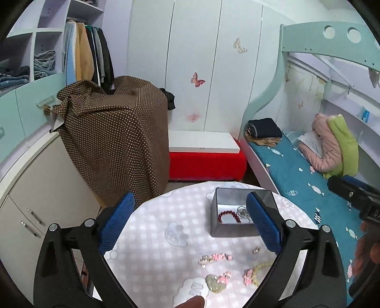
* **the surface at x=155, y=35 camera distance (cm):** 88.5
* **the tin at x=238, y=213 camera distance (cm):** 32.7
* **the surface at x=111, y=164 camera distance (cm):** 64.6
